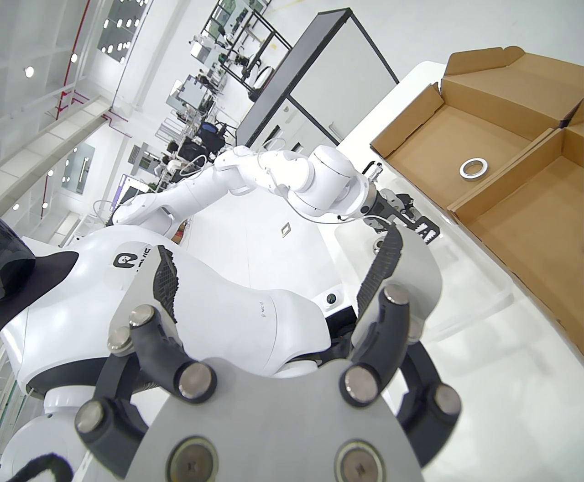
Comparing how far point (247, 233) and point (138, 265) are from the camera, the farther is point (247, 233).
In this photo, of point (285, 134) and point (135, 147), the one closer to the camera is point (285, 134).
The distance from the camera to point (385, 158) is 0.64 m.
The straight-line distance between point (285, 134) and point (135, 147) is 5.47 m.
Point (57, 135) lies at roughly 4.15 m from the camera.
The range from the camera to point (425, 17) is 1.67 m.
